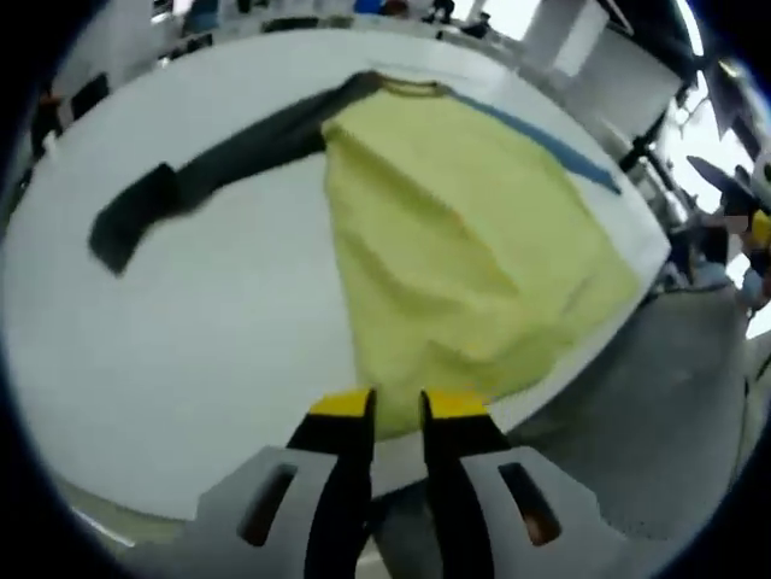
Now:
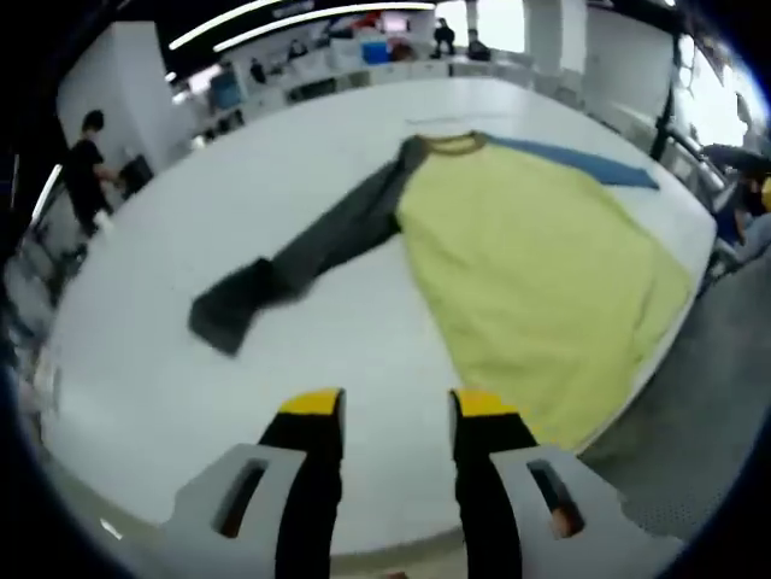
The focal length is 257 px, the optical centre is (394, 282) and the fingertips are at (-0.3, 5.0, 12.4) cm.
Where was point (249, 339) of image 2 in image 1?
[138, 257]
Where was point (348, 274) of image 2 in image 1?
[251, 188]
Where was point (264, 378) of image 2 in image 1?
[140, 300]
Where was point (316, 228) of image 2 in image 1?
[233, 140]
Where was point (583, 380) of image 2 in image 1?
[501, 349]
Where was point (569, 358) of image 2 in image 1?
[487, 319]
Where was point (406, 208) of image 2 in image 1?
[336, 129]
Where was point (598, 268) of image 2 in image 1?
[539, 237]
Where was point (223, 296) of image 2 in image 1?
[123, 207]
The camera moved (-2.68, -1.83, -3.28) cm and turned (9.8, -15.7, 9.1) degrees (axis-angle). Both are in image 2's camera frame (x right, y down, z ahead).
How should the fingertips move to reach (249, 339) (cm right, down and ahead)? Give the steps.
In image 1: (138, 257)
Lens distortion: too large to triangulate
Depth by eye ≈ 20.5 cm
Right of the camera ≈ -13.4 cm
Down from the camera ≈ 5.3 cm
From the fingertips = (right, down, depth) - fingertips = (-13.4, 5.3, 20.5) - (-0.3, 5.0, 12.4) = (-13.1, 0.3, 8.1) cm
Between the fingers? no
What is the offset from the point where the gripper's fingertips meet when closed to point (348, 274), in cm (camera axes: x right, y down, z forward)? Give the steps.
In image 1: (251, 188)
Lens distortion: too large to triangulate
Depth by eye ≈ 24.0 cm
Right of the camera = (x - centre x) * depth / focal length = (348 - 394) * 24.0 / 257 = -4.3 cm
Down from the camera = (y - centre y) * depth / focal length = (274 - 282) * 24.0 / 257 = -0.7 cm
From the fingertips = (right, down, depth) - fingertips = (-4.3, -0.7, 24.0) - (-0.3, 5.0, 12.4) = (-4.0, -5.7, 11.6) cm
Between the fingers? no
